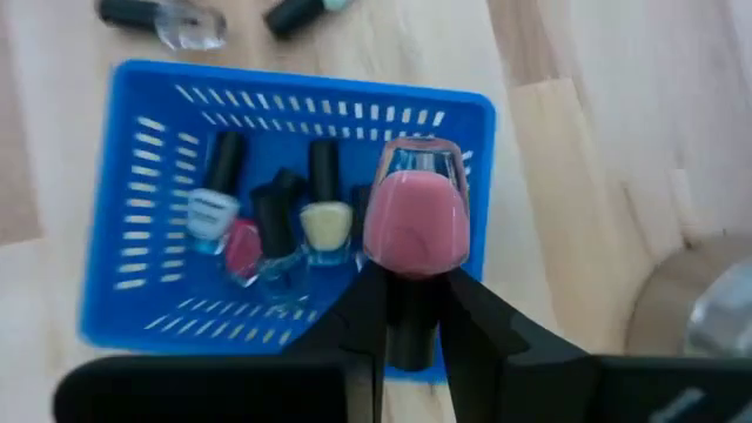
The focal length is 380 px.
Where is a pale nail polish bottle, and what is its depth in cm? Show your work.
Pixel: (327, 213)
Edge pixels: (326, 140), (326, 266)
Size in pixels = 266 − 140 = 126 px
Physical size ≈ 6.3 cm
Depth = focal length × physical size ÷ size in pixels = 380 × 6.3 ÷ 126 = 19.0 cm
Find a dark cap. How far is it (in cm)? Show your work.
Pixel: (228, 154)
Edge pixels: (218, 190), (234, 132)
Size in pixels = √((234 − 218)² + (190 − 132)²) = 60 px
Physical size ≈ 3.1 cm
Depth = focal length × physical size ÷ size in pixels = 380 × 3.1 ÷ 60 = 19.6 cm
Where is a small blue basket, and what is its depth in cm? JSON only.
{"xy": [162, 307], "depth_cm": 17.3}
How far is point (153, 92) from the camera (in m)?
0.163
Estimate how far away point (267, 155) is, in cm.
20.5
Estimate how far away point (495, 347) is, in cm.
6.2
